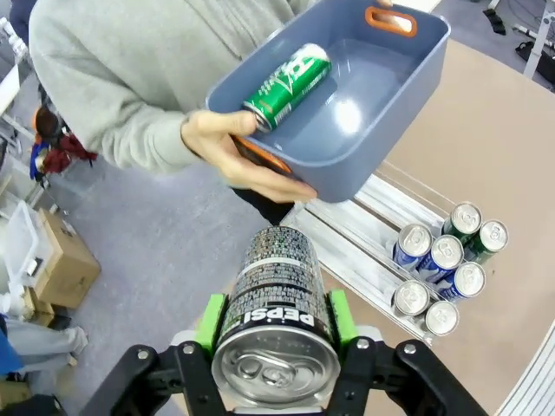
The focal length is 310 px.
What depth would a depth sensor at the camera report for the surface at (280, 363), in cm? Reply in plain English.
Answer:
Depth: 10.3 cm.
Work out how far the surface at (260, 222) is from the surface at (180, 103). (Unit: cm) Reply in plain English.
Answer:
That's roughly 122.1 cm.
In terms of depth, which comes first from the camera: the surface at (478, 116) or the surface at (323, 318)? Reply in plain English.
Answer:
The closer one is the surface at (323, 318).
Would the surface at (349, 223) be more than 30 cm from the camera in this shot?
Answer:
Yep.
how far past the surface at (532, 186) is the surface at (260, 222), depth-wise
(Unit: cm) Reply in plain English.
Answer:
By about 115.1 cm.
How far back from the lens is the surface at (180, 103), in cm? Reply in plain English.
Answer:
Depth: 47.8 cm.
